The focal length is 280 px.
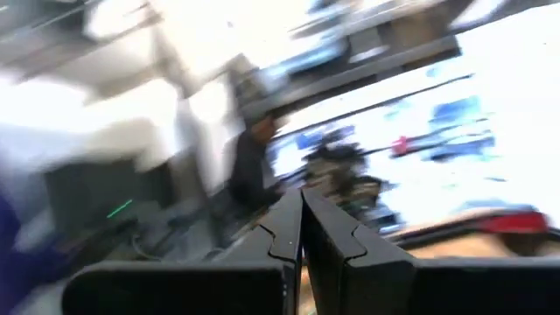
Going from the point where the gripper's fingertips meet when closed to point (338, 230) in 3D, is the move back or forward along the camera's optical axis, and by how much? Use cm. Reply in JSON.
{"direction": "back", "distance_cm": 3.8}

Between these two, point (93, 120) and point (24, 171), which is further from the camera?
point (93, 120)

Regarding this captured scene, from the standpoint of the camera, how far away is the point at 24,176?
2.185 meters

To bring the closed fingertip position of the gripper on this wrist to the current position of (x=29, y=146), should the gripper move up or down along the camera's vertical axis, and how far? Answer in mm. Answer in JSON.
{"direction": "up", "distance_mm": 91}

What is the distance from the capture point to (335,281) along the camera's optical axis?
67 millimetres

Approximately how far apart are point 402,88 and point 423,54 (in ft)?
1.496

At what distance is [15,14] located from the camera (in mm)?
2552

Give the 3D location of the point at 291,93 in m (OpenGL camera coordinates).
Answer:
(0.174, 0.808, -3.715)

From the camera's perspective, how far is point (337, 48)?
3.546 meters

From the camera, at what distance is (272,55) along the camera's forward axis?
3488 millimetres

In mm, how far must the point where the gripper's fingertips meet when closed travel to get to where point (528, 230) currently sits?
619

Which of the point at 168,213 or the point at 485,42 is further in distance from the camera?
the point at 485,42

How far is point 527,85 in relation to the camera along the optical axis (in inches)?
111.33

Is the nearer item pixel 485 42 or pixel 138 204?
pixel 138 204

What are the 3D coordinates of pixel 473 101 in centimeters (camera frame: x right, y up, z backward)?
(227.8, 63.2, -329.3)

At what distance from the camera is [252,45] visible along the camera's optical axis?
3413mm

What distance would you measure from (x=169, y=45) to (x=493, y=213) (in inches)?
124.67

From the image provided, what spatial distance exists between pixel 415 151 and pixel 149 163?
9.703 feet

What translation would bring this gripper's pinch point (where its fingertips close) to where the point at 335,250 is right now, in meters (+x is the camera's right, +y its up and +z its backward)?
(0.003, -0.004, 0.043)

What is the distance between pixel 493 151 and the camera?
3171 mm

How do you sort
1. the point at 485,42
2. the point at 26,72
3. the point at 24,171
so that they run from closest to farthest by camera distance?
the point at 24,171, the point at 26,72, the point at 485,42

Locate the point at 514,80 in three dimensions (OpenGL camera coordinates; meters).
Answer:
(2.435, 0.777, -2.913)

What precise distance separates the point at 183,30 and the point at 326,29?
171.1cm

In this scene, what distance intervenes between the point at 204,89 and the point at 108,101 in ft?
3.057

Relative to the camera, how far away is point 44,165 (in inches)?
90.86

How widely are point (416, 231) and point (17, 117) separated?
3073 mm

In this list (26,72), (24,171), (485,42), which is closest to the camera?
(24,171)
